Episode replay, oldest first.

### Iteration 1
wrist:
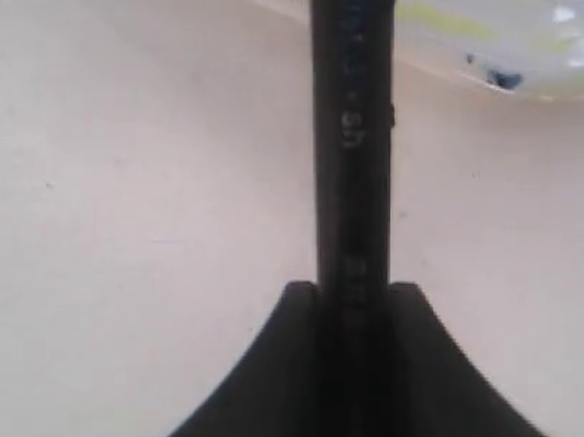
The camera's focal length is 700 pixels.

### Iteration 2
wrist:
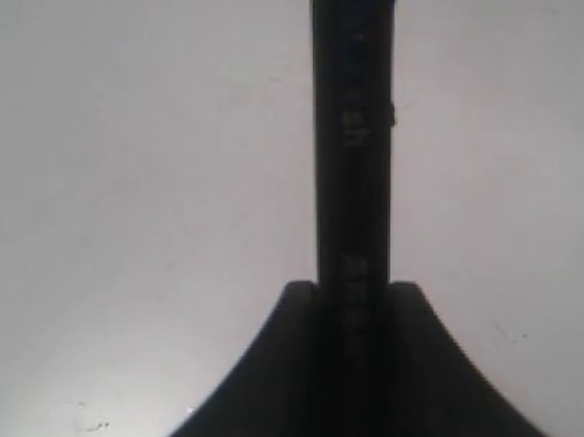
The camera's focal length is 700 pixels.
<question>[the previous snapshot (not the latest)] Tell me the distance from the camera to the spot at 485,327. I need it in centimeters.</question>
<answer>approx. 15.2 cm</answer>
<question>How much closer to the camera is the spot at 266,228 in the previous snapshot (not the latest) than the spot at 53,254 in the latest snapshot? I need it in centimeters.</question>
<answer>14.5 cm</answer>
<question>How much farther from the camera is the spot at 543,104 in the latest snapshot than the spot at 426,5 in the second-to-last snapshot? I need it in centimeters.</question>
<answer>9.3 cm</answer>
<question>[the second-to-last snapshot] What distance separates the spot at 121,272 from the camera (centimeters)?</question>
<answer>approx. 14.5 cm</answer>
